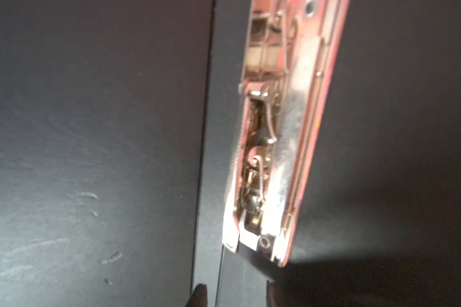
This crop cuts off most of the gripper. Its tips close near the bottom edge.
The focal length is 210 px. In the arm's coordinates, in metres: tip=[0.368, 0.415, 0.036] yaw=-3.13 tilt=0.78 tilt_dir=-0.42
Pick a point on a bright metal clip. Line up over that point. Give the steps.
Bright metal clip: at (280, 133)
Spot straight below the gripper: (257, 273)
Error right in the picture: about 0.011 m
Error up in the picture: about 0.067 m
Picture right, in the arm's axes = (cos(yaw), sin(yaw)) = (cos(-3.13), sin(-3.13)) = (-1.000, -0.012)
Picture up, in the arm's axes = (-sin(yaw), cos(yaw)) = (0.012, -1.000)
Move = error right * picture right + error up * picture up = 0.011 * (-1.000, -0.012) + 0.067 * (0.012, -1.000) = (-0.010, -0.067) m
Goal = tip + move = (0.368, 0.415) + (-0.010, -0.067) = (0.358, 0.348) m
Distance to move = sqrt((-0.010)^2 + (-0.067)^2) = 0.068 m
Lined up before moving (within 0.02 m)? 0.068 >= 0.02, so no
